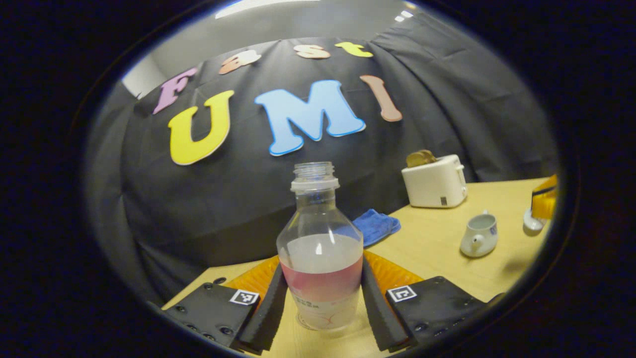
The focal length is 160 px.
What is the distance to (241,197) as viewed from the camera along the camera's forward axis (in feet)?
1.574

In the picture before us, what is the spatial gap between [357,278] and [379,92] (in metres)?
0.818

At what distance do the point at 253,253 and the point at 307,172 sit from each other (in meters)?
0.532

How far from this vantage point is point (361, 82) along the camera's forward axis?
0.608 m

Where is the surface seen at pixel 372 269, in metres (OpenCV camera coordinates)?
(0.043, 0.078, 0.102)

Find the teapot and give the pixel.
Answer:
(479, 238)

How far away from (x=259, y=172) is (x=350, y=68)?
0.738 m

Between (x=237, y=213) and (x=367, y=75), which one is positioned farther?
(x=367, y=75)

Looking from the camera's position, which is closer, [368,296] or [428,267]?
[368,296]

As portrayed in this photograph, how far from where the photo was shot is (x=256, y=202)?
487 millimetres

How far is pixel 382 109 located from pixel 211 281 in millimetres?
1088

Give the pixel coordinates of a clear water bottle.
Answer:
(318, 233)

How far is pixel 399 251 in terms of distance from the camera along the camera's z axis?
0.345 metres

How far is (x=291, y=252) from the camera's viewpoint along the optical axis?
98 mm

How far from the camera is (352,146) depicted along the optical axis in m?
0.555

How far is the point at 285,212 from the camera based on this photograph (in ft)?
1.645

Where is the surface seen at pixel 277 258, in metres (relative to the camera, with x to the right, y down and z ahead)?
(-0.037, 0.079, 0.126)

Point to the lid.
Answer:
[531,222]

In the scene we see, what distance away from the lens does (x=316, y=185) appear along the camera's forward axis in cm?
10.4

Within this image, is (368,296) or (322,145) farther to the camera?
(322,145)
